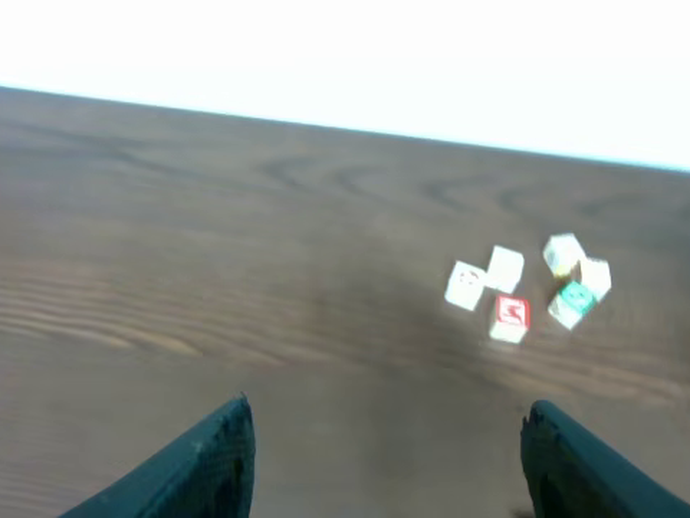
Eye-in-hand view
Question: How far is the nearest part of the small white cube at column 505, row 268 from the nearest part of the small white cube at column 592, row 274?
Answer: 56 millimeters

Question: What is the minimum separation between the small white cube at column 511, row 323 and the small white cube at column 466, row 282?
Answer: 15 millimeters

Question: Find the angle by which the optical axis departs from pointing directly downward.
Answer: 38 degrees

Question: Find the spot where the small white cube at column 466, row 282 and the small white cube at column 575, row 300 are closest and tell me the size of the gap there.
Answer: 72 millimeters

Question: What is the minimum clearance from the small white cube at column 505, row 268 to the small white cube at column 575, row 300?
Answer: 38 millimeters

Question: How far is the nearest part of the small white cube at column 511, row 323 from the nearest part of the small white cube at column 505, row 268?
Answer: 25 millimeters

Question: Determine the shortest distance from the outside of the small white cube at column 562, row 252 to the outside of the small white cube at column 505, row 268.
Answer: 27 millimeters

